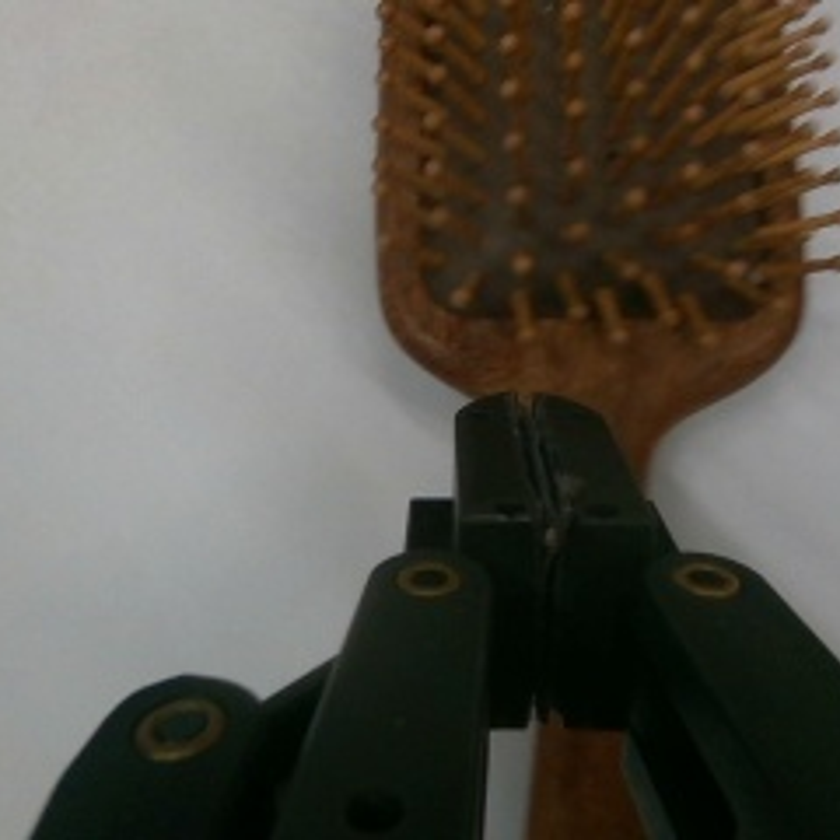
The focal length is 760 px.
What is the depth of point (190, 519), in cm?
14.3
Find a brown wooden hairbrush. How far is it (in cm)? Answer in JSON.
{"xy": [593, 131], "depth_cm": 12.2}
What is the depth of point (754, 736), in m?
0.054
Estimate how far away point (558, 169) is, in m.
0.119
